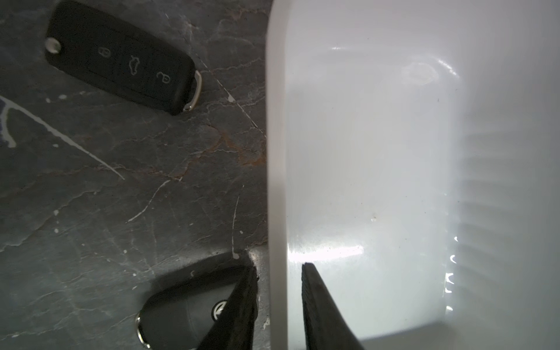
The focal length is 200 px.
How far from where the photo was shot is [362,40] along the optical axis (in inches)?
4.81

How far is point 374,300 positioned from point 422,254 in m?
0.049

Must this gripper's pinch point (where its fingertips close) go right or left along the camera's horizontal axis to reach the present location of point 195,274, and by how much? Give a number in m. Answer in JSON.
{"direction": "left", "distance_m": 0.053}

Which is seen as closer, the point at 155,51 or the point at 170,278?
the point at 155,51

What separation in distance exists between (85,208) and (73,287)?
4.5 centimetres

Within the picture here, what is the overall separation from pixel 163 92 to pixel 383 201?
14.9cm

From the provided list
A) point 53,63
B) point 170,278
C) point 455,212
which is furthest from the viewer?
point 455,212

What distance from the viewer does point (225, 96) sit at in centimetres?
11.9

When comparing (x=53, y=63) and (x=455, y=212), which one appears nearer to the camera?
(x=53, y=63)

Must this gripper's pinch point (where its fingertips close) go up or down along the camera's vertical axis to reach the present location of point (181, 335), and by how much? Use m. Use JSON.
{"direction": "down", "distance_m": 0.038}

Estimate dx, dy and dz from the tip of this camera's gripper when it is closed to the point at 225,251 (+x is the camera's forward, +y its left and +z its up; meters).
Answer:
(0.031, 0.035, 0.000)

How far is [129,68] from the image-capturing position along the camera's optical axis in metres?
0.097

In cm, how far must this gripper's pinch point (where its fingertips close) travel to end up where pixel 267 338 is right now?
7.3

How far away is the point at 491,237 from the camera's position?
0.125m

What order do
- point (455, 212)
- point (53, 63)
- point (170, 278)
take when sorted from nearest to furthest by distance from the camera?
point (53, 63), point (170, 278), point (455, 212)

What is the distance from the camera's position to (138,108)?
11.2cm

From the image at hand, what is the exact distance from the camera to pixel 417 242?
0.144m

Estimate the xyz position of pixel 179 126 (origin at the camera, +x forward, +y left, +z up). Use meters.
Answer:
(0.116, 0.059, 0.023)

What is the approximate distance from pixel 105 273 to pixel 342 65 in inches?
7.32

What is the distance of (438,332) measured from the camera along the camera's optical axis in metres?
0.147

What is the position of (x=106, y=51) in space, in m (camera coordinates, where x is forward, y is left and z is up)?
(0.095, 0.084, 0.053)

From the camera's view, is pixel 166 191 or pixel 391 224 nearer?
pixel 166 191

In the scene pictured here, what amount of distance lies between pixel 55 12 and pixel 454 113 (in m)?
0.237

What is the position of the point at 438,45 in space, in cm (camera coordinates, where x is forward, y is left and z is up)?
(12.9, -10.5, 7.5)

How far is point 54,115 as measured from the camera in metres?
0.106

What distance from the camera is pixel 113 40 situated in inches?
3.74

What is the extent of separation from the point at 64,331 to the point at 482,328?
26.1cm
